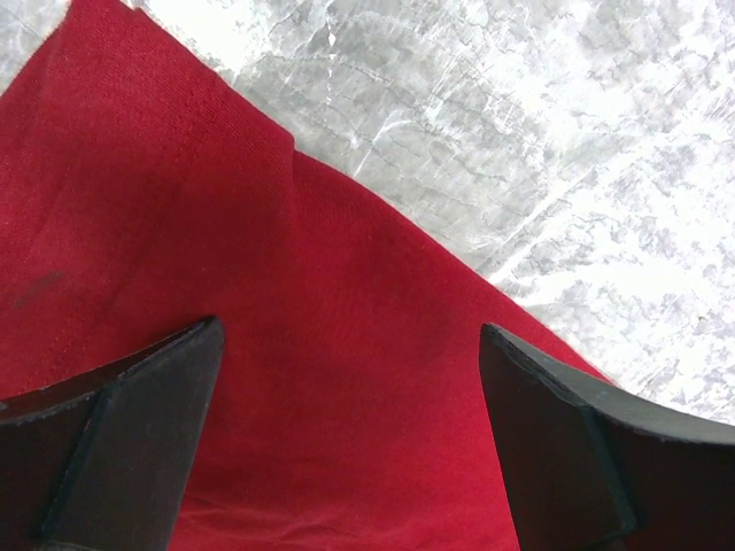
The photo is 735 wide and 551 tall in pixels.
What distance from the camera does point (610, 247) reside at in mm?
210

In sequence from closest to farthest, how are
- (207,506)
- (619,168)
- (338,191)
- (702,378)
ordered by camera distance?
(338,191) < (207,506) < (619,168) < (702,378)

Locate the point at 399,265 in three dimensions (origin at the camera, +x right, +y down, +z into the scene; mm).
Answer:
(12, -5, 166)

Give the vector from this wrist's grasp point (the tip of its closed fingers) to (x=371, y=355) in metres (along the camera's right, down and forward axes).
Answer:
(0.008, 0.013, 0.028)

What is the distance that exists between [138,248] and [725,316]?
315 millimetres

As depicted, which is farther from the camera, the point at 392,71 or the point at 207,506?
the point at 207,506

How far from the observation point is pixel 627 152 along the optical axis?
0.193 m

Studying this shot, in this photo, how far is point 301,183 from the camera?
14.4 centimetres

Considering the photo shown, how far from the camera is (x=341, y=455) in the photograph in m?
0.192

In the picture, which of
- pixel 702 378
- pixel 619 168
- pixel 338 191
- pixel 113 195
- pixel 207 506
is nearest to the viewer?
pixel 113 195

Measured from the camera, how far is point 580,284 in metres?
0.211

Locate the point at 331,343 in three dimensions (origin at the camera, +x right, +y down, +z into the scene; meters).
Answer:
(-0.013, 0.024, 0.168)

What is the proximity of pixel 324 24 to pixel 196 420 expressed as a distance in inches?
4.81

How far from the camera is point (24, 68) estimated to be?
11.1cm

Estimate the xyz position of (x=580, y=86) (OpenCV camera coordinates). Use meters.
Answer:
(0.083, -0.074, 0.173)

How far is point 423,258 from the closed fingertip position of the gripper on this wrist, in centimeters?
4.2

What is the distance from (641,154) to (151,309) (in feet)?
0.682

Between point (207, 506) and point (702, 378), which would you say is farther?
point (702, 378)

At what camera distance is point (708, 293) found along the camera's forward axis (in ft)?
0.826

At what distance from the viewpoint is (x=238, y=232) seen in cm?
14.2

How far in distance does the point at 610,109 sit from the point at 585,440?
15.7cm

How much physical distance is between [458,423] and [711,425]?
0.471 ft

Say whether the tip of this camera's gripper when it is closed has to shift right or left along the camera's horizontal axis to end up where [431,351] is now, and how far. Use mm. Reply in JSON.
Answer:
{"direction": "right", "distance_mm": 33}

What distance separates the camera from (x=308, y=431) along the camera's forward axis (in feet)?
0.593

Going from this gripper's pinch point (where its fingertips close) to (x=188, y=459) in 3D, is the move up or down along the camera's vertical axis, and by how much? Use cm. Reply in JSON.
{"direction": "down", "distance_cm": 3.3}

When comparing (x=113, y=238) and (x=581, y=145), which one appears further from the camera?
(x=581, y=145)

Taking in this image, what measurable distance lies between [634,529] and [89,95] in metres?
0.149
